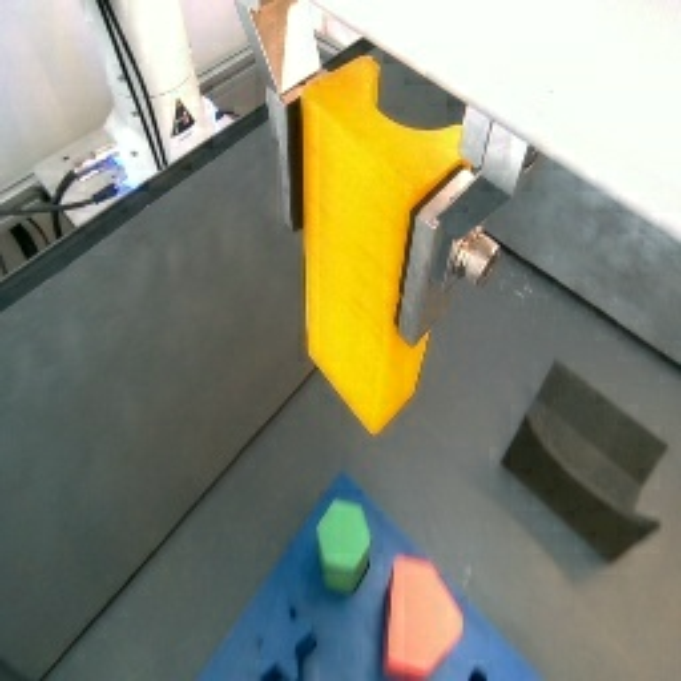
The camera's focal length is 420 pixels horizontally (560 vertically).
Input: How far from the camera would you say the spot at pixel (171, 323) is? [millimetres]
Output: 408 mm.
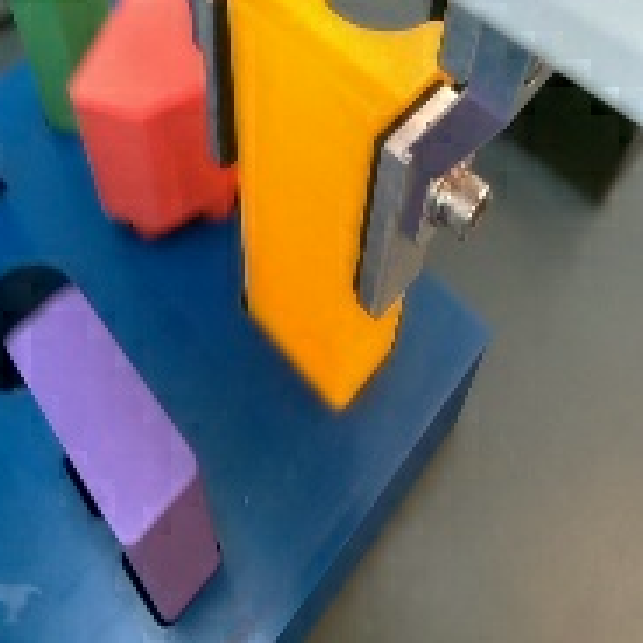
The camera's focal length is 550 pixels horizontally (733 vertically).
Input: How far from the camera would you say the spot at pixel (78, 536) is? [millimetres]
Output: 159 mm.
